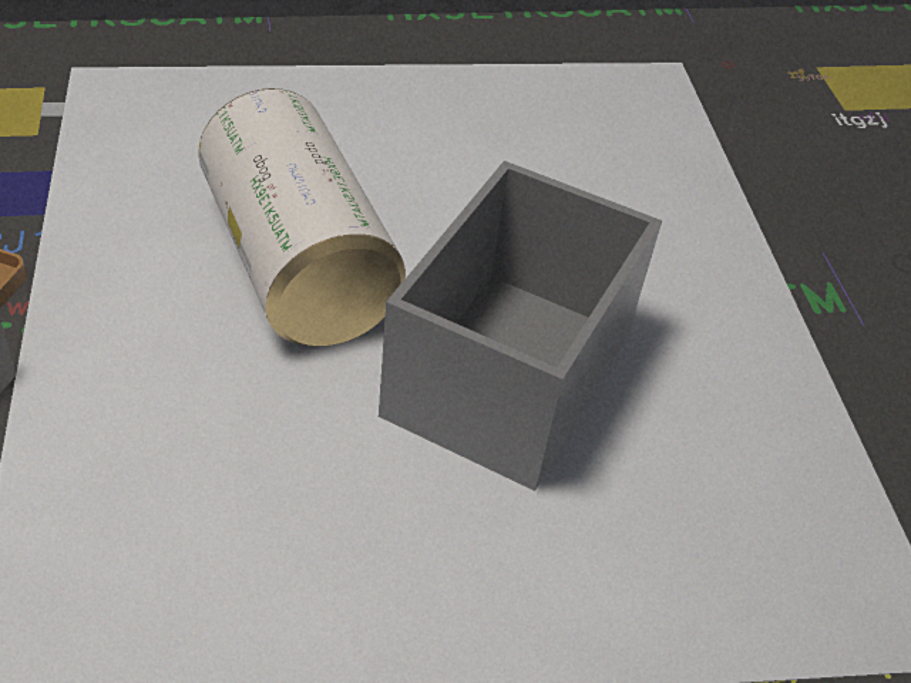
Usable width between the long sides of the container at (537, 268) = 2.7in
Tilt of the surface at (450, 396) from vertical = 0 deg
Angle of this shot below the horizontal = 46 deg
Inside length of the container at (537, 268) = 3.9in
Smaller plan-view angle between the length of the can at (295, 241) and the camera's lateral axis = 66 deg
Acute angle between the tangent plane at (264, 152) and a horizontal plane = 21 deg
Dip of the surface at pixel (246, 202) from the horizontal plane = 53 deg
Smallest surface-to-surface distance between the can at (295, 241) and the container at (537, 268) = 0.7in
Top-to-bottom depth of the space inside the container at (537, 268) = 2.7in
